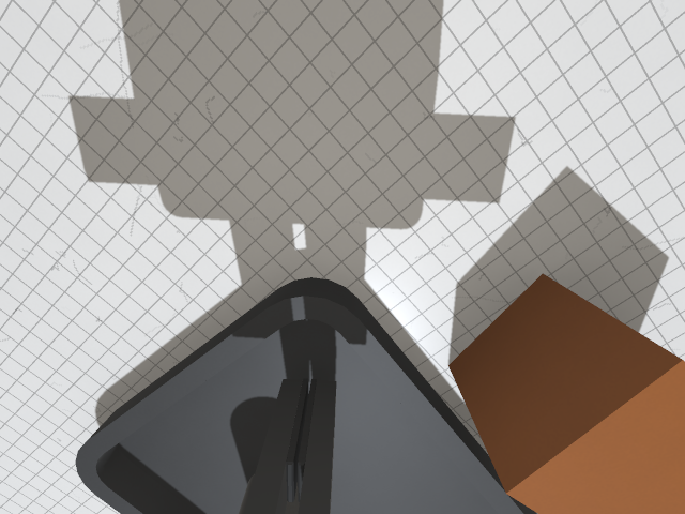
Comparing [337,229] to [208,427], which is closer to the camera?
[337,229]

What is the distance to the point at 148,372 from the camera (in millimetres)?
120

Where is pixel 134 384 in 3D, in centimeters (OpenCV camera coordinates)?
(-8.2, 5.1, 12.2)

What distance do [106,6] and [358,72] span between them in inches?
2.75

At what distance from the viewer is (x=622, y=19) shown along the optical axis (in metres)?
0.08

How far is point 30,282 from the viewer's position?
0.11 metres

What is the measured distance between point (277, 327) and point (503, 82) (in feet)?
0.31

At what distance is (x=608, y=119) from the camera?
8.7cm

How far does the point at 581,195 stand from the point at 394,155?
0.06 meters

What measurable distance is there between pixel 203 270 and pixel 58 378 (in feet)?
0.26

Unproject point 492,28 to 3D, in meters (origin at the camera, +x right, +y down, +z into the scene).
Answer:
(0.040, -0.060, 0.082)

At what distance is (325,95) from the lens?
0.289 feet

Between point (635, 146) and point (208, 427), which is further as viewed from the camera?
point (208, 427)

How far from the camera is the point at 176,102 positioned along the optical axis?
0.09 metres

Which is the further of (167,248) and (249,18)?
(167,248)

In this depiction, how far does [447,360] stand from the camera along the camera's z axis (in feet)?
0.37

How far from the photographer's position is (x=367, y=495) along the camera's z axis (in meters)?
0.13
